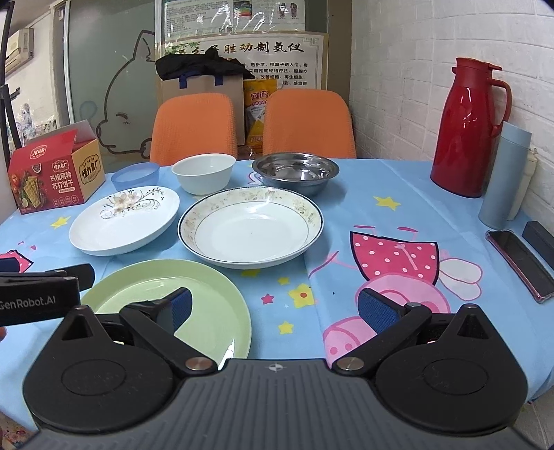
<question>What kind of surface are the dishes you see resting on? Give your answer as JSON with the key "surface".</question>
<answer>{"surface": "table with a blue patterned covering"}</answer>
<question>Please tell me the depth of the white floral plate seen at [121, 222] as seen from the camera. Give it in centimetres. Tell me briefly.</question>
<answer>About 36.2 centimetres from the camera.</answer>
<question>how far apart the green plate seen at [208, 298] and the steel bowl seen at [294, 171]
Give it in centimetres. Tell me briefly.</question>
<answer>Close to 29.8 centimetres.</answer>
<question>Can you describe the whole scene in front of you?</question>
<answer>I see a table with a blue patterned covering, holding several plates and bowls, a red cardboard box, a red thermos jug and a phone. Two orange chairs stand on the far side, with a box, a yellow bag and a poster with Chinese writing behind them. My black gripper reaches in from the bottom of the view.</answer>
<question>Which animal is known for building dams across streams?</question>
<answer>The beaver is known for building dams across streams.</answer>
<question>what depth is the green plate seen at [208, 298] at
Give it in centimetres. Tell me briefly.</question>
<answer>I'd say 23.9 centimetres.</answer>
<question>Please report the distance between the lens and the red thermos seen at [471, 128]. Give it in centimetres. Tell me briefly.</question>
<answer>About 38.5 centimetres from the camera.</answer>
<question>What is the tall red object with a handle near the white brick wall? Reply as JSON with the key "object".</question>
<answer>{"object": "thermos jug"}</answer>
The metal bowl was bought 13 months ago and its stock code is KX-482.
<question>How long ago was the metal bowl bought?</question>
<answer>The metal bowl was bought 13 months ago.</answer>
